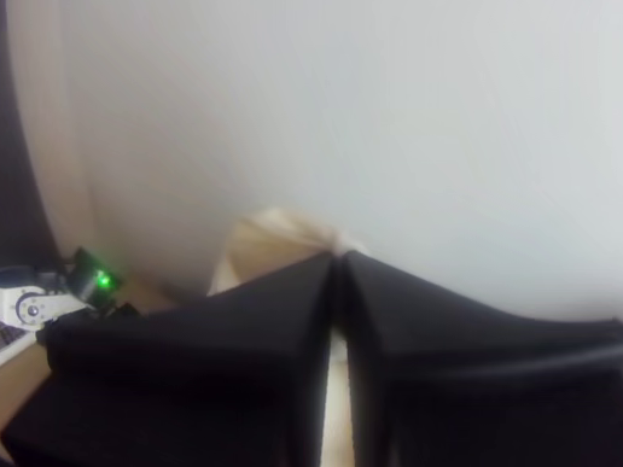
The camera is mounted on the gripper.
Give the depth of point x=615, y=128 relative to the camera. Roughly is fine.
Looks like 41 cm.
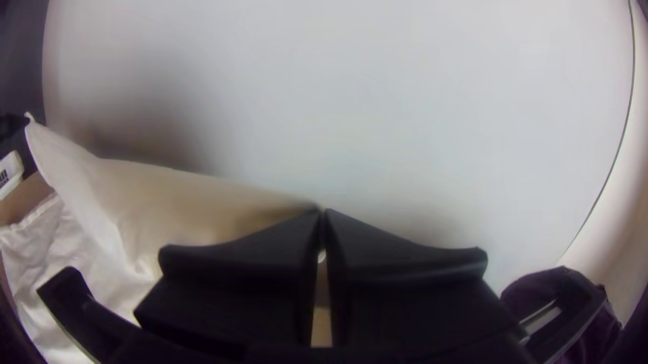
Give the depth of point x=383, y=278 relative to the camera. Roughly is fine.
Looks like 4 cm.
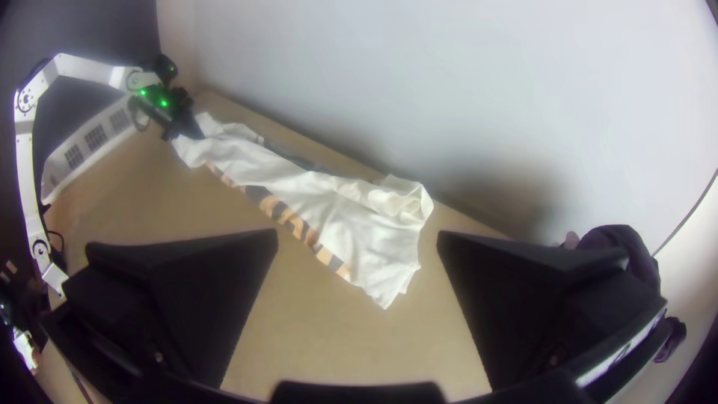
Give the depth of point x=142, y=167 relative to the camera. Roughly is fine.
Looks like 46 cm.
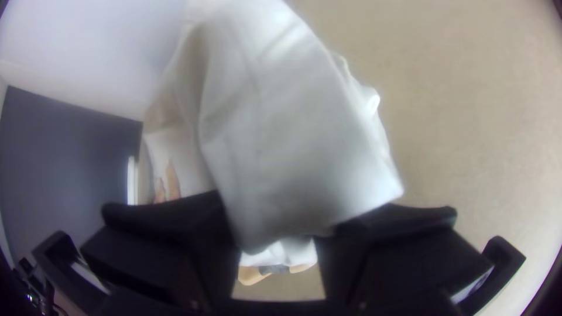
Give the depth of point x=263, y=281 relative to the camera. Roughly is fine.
Looks like 14 cm.
